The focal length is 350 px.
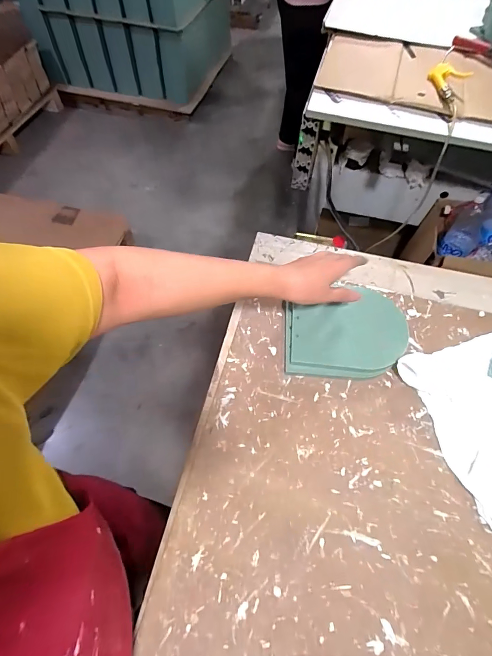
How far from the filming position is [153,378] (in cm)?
146.9

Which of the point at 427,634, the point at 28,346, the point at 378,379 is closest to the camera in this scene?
the point at 28,346

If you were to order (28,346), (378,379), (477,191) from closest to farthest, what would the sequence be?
(28,346) → (378,379) → (477,191)

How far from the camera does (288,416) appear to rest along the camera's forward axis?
475 millimetres

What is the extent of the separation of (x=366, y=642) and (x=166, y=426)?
1.094 m

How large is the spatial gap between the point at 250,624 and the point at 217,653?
1.58 inches

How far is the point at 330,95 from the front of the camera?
3.242 feet

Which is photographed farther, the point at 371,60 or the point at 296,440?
the point at 371,60

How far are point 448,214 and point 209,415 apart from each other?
4.469ft

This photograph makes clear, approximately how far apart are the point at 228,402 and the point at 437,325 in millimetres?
361

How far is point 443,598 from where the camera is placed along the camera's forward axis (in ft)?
1.254

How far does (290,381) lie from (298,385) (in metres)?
0.012

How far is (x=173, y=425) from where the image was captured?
135.9 cm

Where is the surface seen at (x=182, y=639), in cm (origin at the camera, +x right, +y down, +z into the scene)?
(-6.5, 31.5, 35.4)

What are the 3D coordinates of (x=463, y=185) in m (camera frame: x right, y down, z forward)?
(0.842, -0.549, 1.351)

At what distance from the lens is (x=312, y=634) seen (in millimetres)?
359

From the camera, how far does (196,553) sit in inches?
15.42

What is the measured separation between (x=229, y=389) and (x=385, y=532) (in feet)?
0.841

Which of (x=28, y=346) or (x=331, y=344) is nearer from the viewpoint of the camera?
(x=28, y=346)

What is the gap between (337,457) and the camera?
45.1cm

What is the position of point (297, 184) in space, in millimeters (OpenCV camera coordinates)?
(176, -491, 1197)

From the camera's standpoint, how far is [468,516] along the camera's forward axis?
16.64 inches

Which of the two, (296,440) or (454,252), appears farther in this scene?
(454,252)
